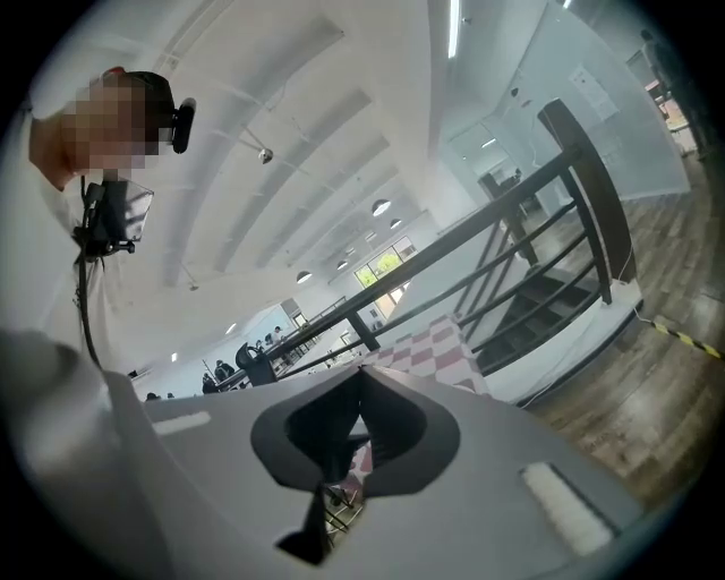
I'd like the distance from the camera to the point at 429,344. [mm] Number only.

627

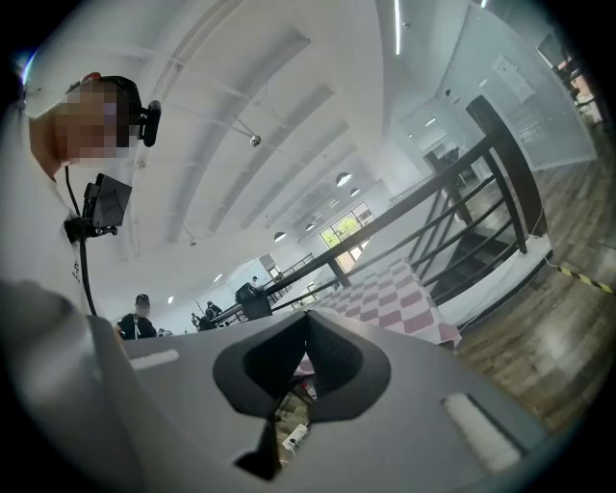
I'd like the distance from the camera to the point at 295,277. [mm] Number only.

1405

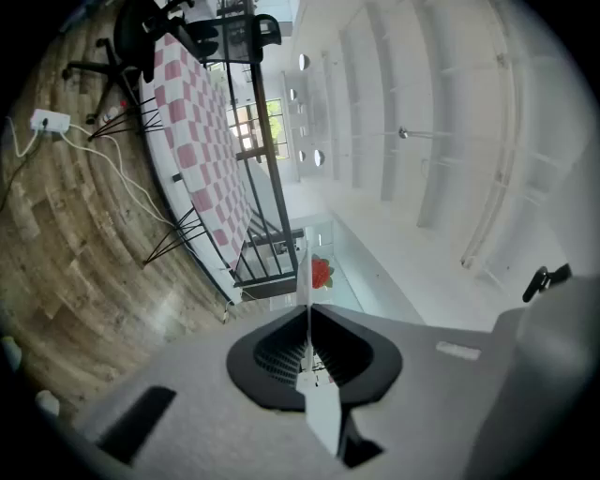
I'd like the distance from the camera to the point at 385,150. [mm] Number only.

3289

